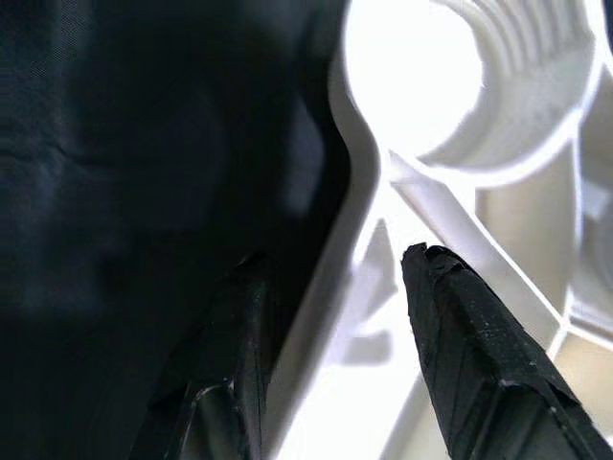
> Tell me how far into the scene the spot at (295, 24) sits, measured from the camera. No need to be exact. Use a full sentence.
From the viewpoint of this photo, the spot at (295, 24) is 0.12 metres away.
> Determine whether the spot at (265, 119) is located at a distance greater than 0.2 metres from the camera.
No.
> Distance of the spot at (503, 435) relative to the spot at (141, 125)? No need to be exact. Use a full sentence.
Going straight from the spot at (141, 125) to the spot at (503, 435) covers 0.11 metres.
> Estimate the camera's range to the spot at (514, 325). No need to be exact. Use a full sentence.
Measured from the camera, the spot at (514, 325) is 0.09 metres away.
> Which is the far one, the spot at (503, 435) or the spot at (141, 125)? Use a full sentence.
Comparing how far the spot at (503, 435) and the spot at (141, 125) are from the camera, the farther is the spot at (141, 125).
